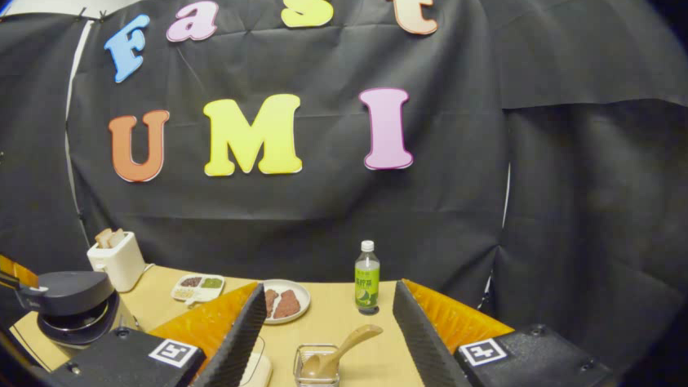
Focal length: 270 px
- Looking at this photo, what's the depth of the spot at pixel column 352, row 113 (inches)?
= 34.2
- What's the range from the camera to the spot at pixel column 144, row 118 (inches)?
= 29.9
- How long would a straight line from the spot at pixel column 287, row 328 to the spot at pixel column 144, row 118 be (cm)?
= 97.2
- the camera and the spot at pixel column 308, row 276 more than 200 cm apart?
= No.
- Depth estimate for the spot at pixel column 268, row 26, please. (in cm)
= 78.1
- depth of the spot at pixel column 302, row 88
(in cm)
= 85.3
